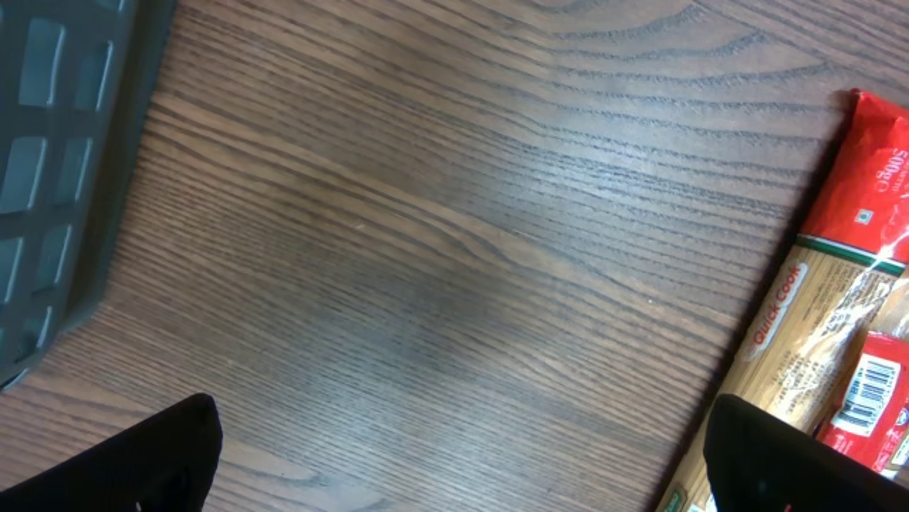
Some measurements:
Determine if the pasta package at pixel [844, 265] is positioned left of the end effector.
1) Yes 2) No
2
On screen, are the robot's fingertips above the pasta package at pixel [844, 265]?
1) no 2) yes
1
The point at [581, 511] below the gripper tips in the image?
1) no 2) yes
2
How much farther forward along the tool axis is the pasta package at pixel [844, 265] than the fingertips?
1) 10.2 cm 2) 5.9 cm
1
